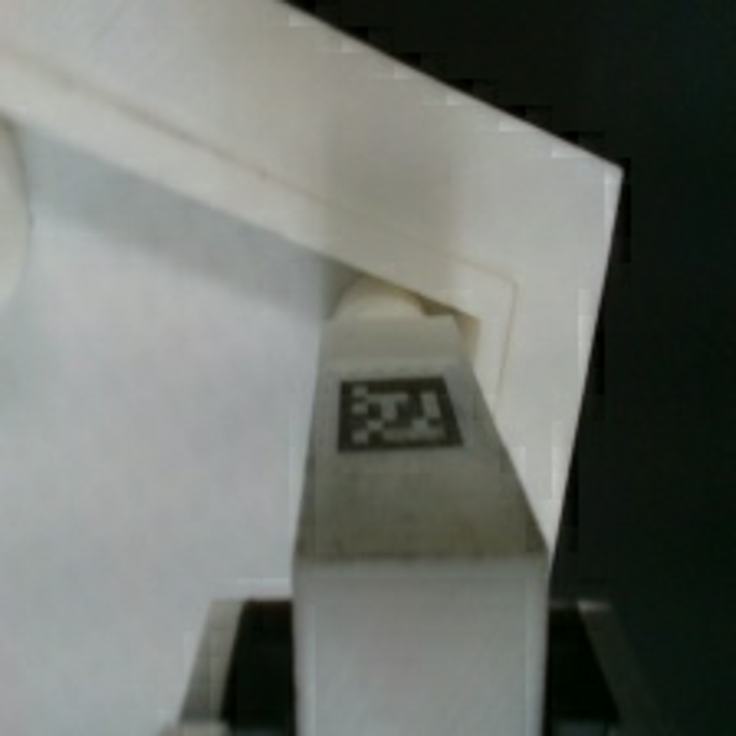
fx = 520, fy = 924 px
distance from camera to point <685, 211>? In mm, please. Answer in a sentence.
The camera is separated from point <685, 211> by 152 mm.
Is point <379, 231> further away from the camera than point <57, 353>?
No
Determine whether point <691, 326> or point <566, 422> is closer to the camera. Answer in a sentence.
Of point <691, 326> and point <566, 422>, nearest the camera position is point <566, 422>.
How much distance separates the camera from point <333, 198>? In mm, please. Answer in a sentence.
The scene depth at point <333, 198> is 119 mm.
